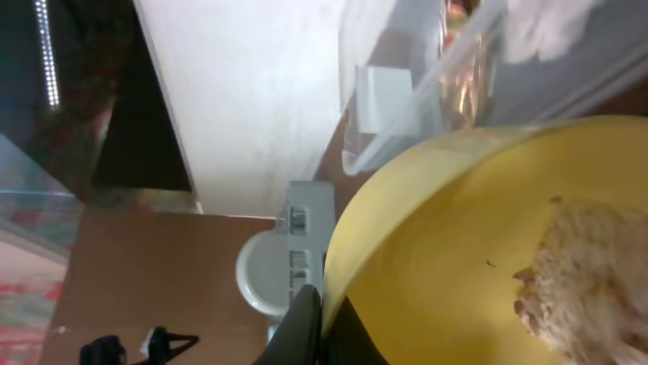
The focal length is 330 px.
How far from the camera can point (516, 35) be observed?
8.39 inches

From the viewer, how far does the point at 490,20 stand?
0.21 meters

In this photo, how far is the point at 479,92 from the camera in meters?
0.24

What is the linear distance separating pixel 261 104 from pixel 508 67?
53.2 centimetres

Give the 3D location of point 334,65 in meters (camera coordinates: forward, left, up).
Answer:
(0.593, -0.024, 0.209)

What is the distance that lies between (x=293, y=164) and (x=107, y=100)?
1.565ft

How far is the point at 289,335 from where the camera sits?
0.06 m

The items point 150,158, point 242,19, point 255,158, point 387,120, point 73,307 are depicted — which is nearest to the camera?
point 387,120

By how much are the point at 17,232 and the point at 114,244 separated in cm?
38.4

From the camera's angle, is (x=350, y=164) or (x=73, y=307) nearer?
(x=350, y=164)

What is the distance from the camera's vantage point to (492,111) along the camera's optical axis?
246 mm

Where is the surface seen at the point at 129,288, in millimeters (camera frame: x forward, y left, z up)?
(1148, 677, -377)

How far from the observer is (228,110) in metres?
0.70

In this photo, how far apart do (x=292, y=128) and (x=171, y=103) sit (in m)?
0.26

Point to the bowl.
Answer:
[457, 252]

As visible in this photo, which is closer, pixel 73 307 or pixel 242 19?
pixel 242 19

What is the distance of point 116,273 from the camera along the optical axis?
45.59 inches

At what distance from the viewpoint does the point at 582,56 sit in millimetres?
189
